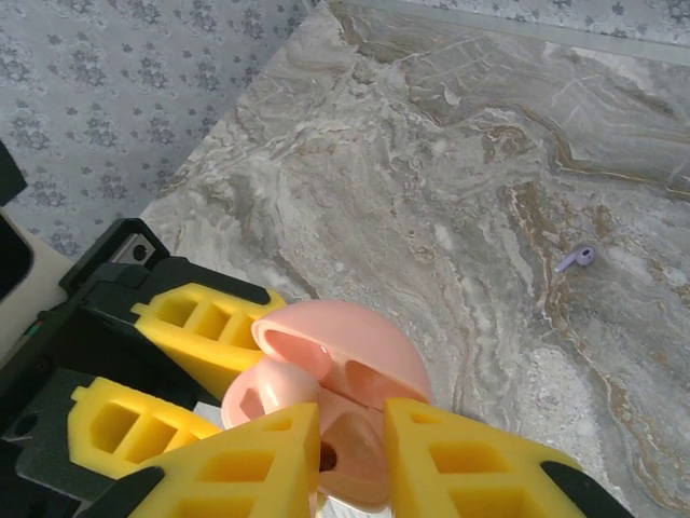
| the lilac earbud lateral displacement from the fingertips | 19 cm to the right |
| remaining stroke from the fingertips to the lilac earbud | 24 cm |
